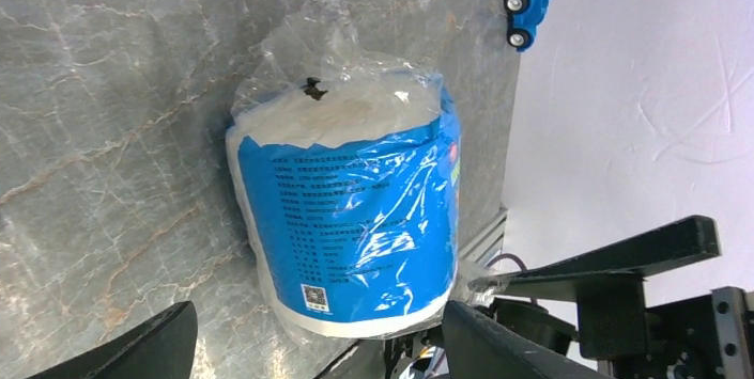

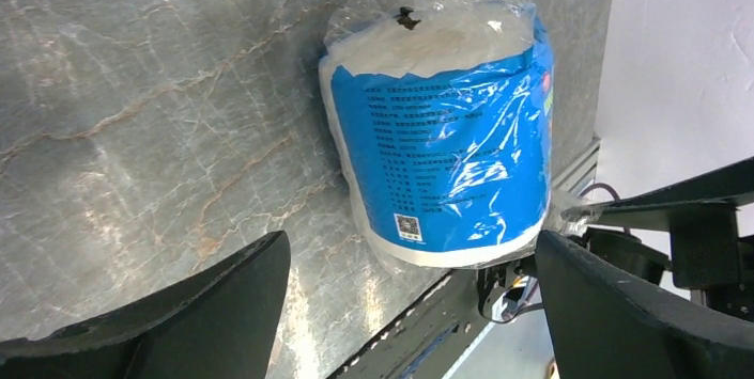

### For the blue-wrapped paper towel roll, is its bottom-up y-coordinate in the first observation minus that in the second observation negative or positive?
negative

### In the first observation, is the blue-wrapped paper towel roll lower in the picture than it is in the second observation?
yes

